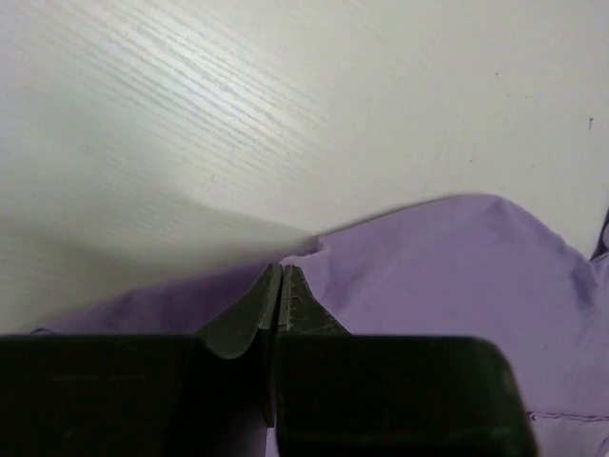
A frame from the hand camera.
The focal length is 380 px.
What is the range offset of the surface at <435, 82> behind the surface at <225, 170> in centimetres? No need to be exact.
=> 4cm
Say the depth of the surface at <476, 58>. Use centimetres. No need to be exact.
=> 24cm
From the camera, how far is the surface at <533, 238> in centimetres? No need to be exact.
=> 31cm
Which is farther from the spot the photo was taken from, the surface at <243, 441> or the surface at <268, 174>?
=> The surface at <268, 174>
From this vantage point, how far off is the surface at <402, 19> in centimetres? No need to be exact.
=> 21cm
